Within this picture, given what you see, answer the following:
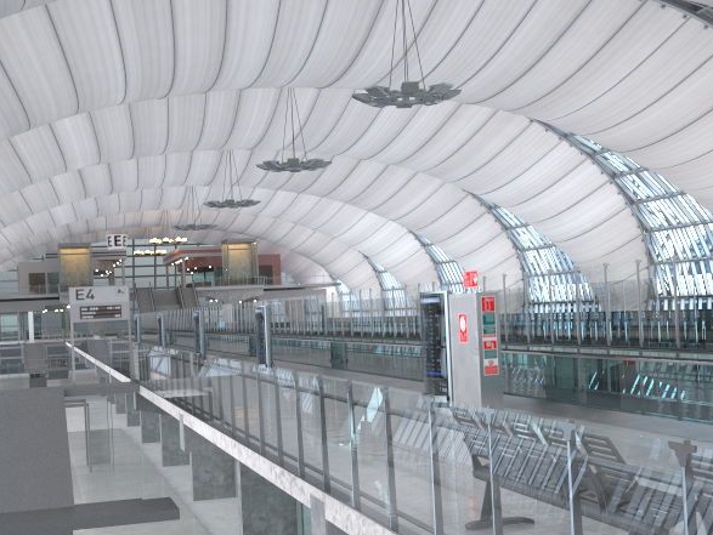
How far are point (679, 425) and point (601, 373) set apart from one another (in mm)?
2002

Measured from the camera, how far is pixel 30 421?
2532 centimetres

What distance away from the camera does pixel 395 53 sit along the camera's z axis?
45.6 m

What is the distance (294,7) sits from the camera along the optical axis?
136 feet

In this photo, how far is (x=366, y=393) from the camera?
8.43 m

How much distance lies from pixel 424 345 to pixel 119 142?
46.6 m

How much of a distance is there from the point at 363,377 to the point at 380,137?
41.7 m

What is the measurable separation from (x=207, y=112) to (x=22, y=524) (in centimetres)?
4207

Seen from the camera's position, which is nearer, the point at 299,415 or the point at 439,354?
the point at 299,415

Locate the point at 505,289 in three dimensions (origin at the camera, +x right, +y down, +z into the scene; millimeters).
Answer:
(2883, 424, 20749)

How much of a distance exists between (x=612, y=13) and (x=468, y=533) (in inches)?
1597

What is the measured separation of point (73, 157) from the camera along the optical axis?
199 ft

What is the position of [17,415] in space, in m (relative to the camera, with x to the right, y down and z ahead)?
(-8.05, 3.52, 25.58)

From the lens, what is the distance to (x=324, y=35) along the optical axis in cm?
4350

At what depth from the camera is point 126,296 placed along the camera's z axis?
29029mm

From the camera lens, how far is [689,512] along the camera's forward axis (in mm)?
4243

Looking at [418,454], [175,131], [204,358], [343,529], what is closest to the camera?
[418,454]

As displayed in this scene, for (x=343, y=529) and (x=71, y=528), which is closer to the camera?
(x=343, y=529)

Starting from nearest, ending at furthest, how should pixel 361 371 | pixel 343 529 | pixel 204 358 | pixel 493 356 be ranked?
pixel 343 529 → pixel 493 356 → pixel 204 358 → pixel 361 371

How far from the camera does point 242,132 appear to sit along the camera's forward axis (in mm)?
63075

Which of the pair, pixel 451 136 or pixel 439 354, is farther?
pixel 451 136

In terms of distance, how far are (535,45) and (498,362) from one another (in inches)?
1286

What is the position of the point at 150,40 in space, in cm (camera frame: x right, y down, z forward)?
(-778, -855, 4099)
